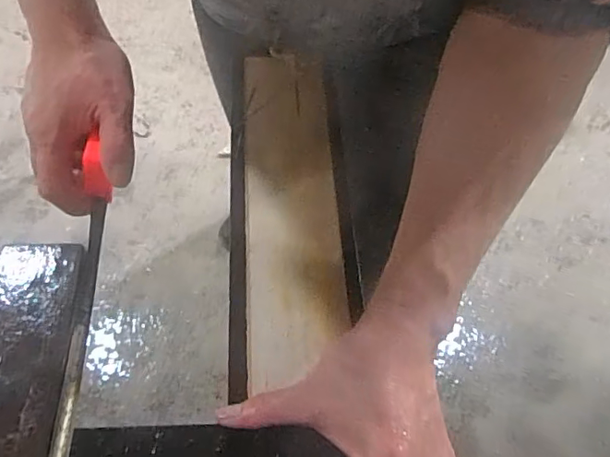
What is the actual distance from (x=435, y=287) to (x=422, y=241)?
2.9 cm

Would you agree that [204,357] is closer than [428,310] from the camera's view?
No

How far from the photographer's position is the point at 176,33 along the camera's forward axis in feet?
5.24

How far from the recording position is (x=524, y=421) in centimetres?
108.4

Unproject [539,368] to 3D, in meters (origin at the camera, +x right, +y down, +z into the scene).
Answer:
(0.517, 0.309, 1.150)

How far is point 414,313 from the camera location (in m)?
0.30

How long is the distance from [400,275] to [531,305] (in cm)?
103.2

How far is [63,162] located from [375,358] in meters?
0.25

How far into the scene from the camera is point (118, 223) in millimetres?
1216

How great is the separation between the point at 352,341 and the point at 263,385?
2.64 inches

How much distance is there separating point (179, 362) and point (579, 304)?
0.93m

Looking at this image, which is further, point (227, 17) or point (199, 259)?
point (199, 259)

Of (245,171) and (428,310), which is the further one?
(245,171)

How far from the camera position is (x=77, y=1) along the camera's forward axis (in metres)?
0.34

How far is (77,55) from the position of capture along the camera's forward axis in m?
0.34

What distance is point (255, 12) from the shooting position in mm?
327

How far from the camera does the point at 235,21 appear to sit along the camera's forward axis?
362 millimetres

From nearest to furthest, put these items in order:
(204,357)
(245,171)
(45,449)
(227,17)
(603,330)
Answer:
(45,449)
(227,17)
(245,171)
(204,357)
(603,330)

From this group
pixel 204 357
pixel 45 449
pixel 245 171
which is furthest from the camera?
pixel 204 357

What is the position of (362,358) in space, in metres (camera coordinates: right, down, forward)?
(0.034, 0.077, 0.303)

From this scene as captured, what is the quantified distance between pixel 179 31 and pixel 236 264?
1.43 metres

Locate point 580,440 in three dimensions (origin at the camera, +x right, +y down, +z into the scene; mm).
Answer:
(555, 430, 1056)

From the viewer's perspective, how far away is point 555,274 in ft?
4.16
